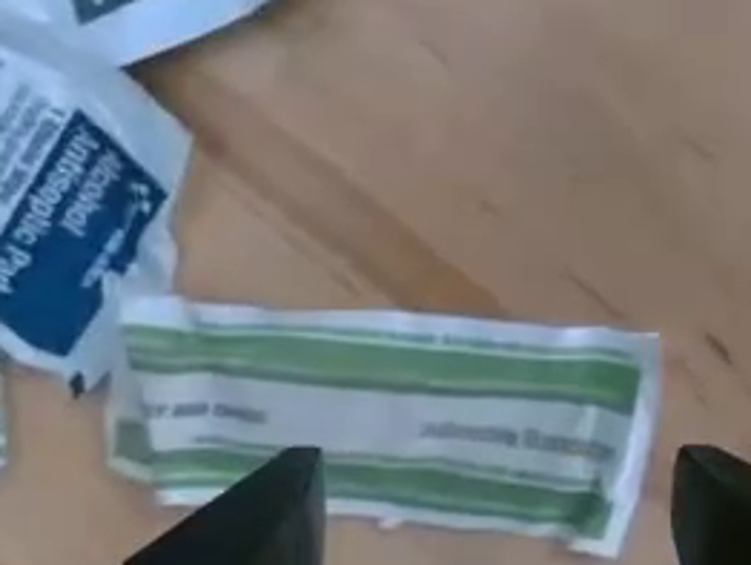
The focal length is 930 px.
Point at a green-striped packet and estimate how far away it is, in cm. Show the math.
Pixel: (385, 420)
Edges: (119, 383), (648, 448)
Size in pixels = √((648 − 119)² + (448 − 383)²) = 533 px
True size ≈ 8.4 cm
Depth = focal length × true size / size in pixels = 930 × 8.4 / 533 = 14.7 cm
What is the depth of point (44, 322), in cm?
14.9
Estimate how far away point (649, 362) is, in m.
0.14
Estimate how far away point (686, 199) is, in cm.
12.9
